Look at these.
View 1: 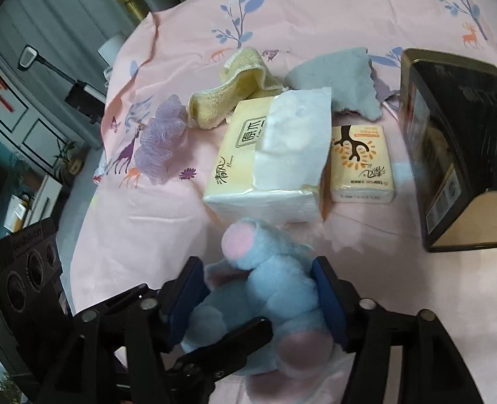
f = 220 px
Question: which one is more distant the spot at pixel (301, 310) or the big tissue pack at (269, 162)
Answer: The big tissue pack at (269, 162)

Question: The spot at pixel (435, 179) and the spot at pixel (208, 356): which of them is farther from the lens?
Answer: The spot at pixel (435, 179)

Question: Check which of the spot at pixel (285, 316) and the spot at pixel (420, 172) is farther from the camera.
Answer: The spot at pixel (420, 172)

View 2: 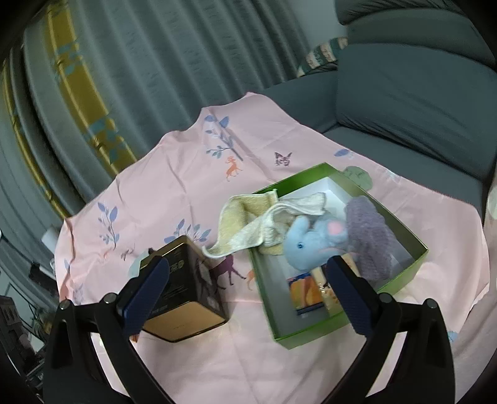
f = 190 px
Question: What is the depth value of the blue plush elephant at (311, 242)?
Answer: 24.0 cm

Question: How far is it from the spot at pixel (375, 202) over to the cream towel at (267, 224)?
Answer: 16.0 cm

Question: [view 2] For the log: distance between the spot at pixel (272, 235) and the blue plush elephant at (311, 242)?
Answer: 5.5 cm

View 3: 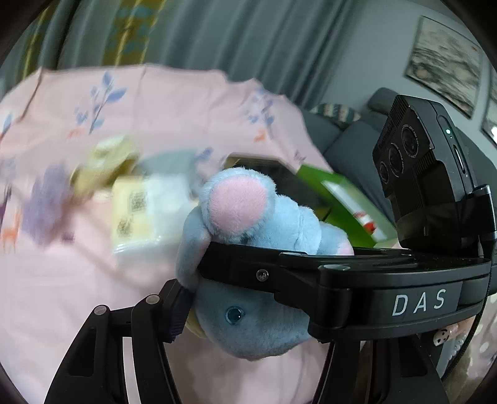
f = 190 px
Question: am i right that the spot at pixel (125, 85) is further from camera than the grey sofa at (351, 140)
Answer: No

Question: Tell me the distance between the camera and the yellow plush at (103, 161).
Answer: 20.2 cm

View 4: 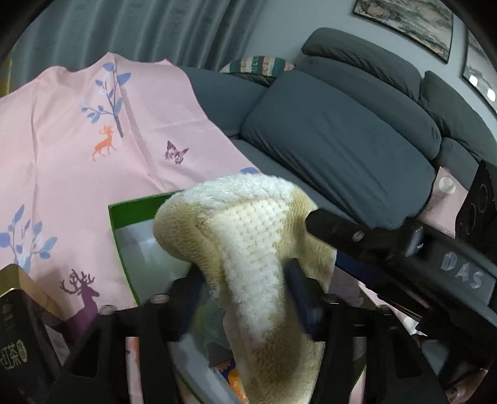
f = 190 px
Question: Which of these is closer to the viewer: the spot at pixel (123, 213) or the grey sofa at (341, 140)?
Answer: The spot at pixel (123, 213)

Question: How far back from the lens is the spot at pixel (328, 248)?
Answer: 12.5 cm

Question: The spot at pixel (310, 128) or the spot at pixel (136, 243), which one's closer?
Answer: The spot at pixel (136, 243)

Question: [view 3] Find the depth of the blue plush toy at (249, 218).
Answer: 8.3 cm

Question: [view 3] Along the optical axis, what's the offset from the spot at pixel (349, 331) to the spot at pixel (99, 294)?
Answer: 10.9 cm

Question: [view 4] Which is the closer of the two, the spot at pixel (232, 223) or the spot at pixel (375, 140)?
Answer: The spot at pixel (232, 223)

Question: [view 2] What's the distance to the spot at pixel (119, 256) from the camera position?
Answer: 51.1 cm

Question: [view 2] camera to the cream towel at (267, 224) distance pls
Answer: 24.7 cm

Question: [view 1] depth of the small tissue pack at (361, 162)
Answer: 15.4 cm

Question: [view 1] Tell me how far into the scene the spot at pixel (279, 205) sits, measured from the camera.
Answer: 15.6 cm

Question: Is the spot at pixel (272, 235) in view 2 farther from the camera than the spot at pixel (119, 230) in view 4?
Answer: Yes

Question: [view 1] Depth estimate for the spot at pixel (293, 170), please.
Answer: 14.1 cm

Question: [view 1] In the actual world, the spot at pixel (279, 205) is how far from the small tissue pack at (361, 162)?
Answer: 7.5 cm

